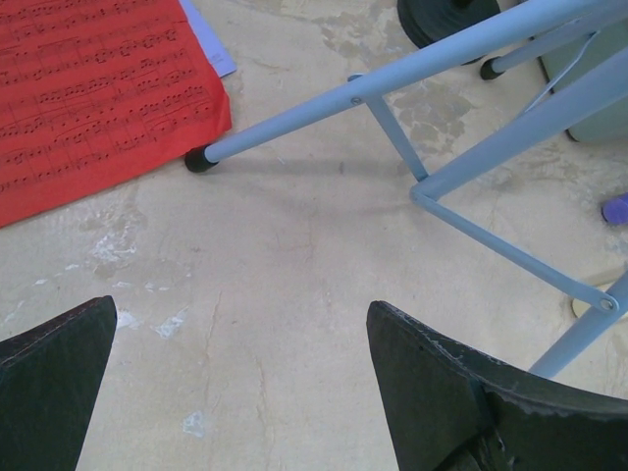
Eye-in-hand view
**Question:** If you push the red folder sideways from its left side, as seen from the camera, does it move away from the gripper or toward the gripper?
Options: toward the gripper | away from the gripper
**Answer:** toward the gripper

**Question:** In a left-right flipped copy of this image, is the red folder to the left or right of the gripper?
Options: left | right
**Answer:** right

